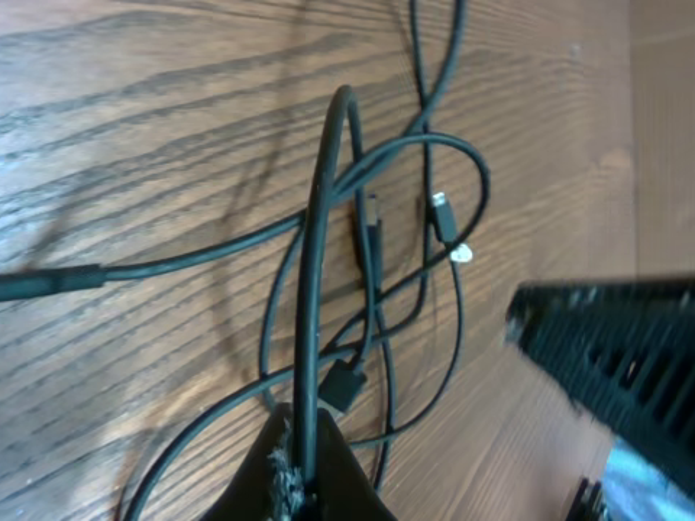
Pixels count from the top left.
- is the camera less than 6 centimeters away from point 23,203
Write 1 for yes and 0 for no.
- 0
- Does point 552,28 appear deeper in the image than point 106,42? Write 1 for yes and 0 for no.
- 1
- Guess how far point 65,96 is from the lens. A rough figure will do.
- 12 centimeters.
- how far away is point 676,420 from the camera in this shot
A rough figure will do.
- 12 centimeters.
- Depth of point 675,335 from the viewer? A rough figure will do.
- 12 centimeters.
